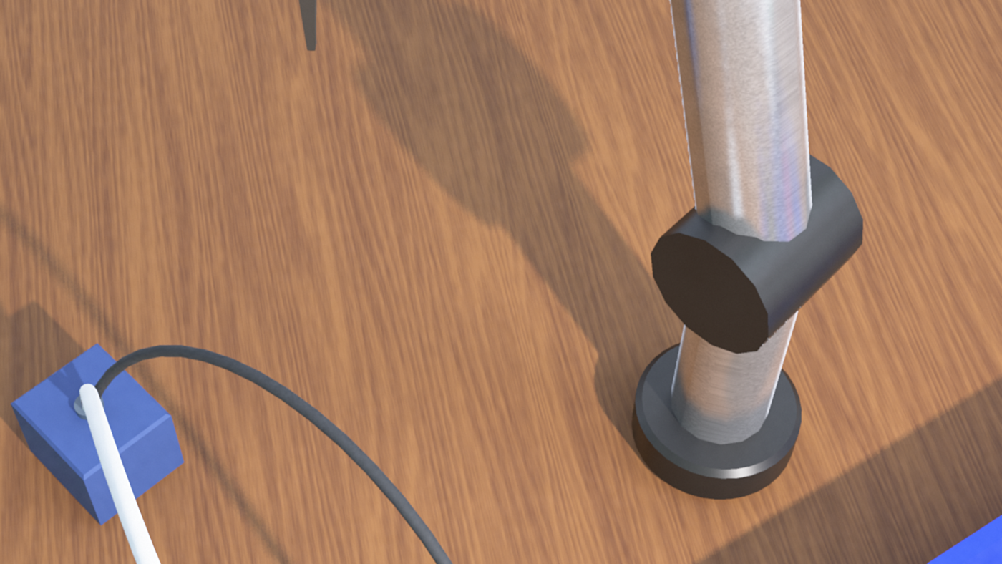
What's the z-distance of the spot at (x=731, y=465) from the camera in m?
Answer: 0.976 m
Which has the larger depth value, the spot at (x=66, y=139) or the spot at (x=713, y=449)?
Answer: the spot at (x=66, y=139)
depth check: the spot at (x=673, y=107) beyond the spot at (x=703, y=54)? (Y/N)
Answer: Y
Depth to the spot at (x=615, y=333), please. In m, please.
Answer: 1.077 m
2 m: is the spot at (x=134, y=4) farther than that from the camera? (Y/N)
Answer: N
What's the 3D distance the spot at (x=713, y=449) to the spot at (x=673, y=107) in m?
Answer: 0.328 m
The spot at (x=703, y=54) to the spot at (x=134, y=4), how far in m?
Answer: 0.648 m
Say how far the spot at (x=66, y=139) is from the spot at (x=731, y=465). In m, please.
Answer: 0.555 m
